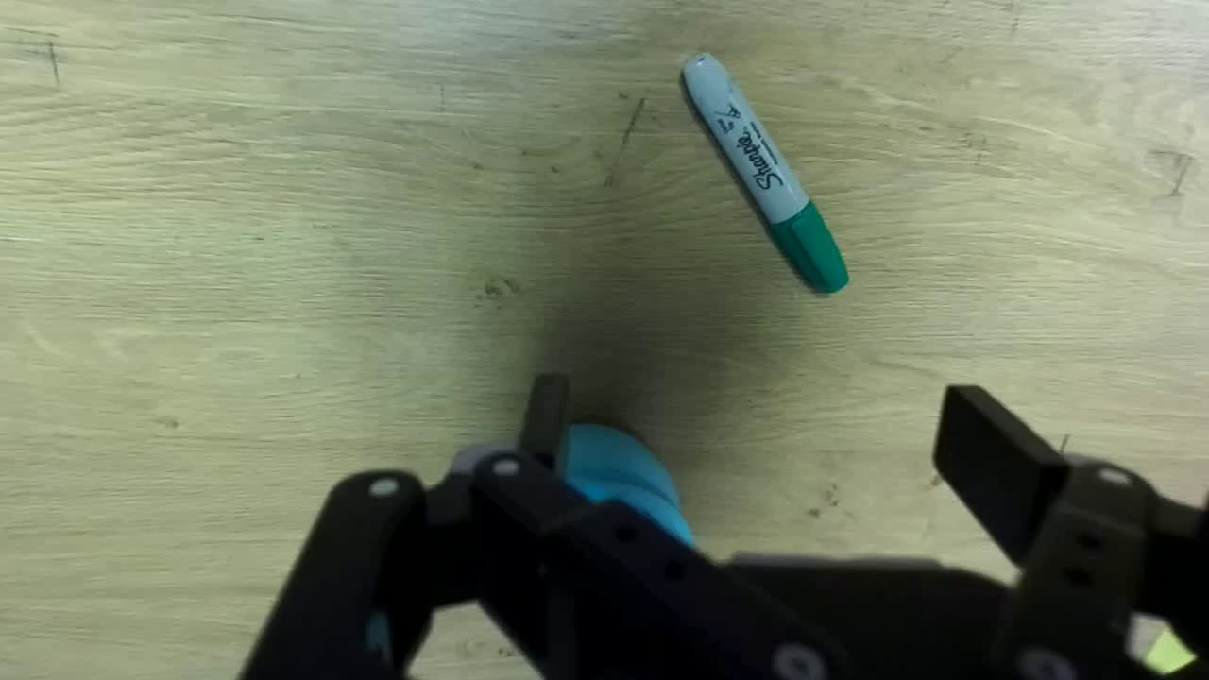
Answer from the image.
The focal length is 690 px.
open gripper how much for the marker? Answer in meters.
0.021 m
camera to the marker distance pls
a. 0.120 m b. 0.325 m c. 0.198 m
b
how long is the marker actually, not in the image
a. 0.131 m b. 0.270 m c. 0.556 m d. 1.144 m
a
